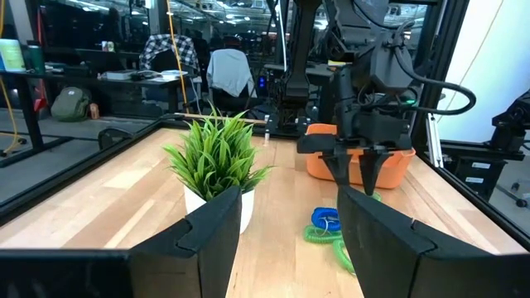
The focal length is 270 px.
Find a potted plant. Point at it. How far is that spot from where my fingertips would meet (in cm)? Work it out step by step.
Where the fingertips would meet: pixel (292, 199), depth ≈ 11.0 cm
Potted plant: pixel (212, 161), depth ≈ 29.2 cm
Ahead = object depth - fingertip depth = 29.2 - 11.0 = 18.2 cm
Right of the fingertips ≈ -7.0 cm
Down from the fingertips ≈ -0.9 cm
Total distance = √(ahead² + right² + down²) = √(18.2² + (-7.0)² + (-0.9)²) = 19.5 cm
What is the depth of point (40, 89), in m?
2.607
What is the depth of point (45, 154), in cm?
209.4
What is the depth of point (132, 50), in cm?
290.5
